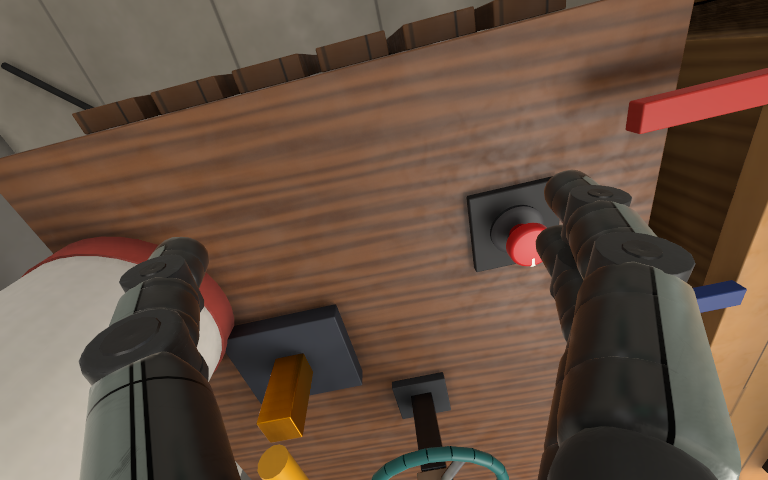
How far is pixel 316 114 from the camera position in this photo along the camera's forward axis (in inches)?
13.33

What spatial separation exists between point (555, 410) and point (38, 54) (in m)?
1.485

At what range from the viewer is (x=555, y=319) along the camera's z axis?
0.503m

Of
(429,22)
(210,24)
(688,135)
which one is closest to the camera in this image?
(429,22)

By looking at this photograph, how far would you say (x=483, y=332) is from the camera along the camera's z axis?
50.8 centimetres

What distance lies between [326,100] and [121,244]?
298 mm

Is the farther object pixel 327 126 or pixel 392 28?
pixel 392 28

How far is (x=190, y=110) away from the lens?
330mm

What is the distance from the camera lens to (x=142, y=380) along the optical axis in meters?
0.063

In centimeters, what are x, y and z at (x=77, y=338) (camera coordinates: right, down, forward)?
(-26.6, 8.6, 28.0)

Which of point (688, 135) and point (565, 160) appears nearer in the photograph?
point (565, 160)

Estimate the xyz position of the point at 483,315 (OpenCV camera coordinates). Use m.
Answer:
(0.151, 0.115, 0.491)

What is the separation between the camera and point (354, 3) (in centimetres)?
92.6

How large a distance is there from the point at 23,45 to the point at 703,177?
5.455 feet

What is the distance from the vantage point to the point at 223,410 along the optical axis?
1.866ft

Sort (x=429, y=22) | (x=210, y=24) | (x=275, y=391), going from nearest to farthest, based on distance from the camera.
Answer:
(x=429, y=22)
(x=275, y=391)
(x=210, y=24)

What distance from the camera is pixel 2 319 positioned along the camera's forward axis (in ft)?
0.898

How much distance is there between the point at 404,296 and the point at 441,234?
110 mm

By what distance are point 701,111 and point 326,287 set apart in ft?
1.443

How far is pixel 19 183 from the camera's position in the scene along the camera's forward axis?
357 mm

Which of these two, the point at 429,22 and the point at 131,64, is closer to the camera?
the point at 429,22

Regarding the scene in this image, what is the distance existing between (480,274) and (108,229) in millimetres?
476

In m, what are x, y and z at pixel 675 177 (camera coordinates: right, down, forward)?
(0.493, -0.106, 0.546)
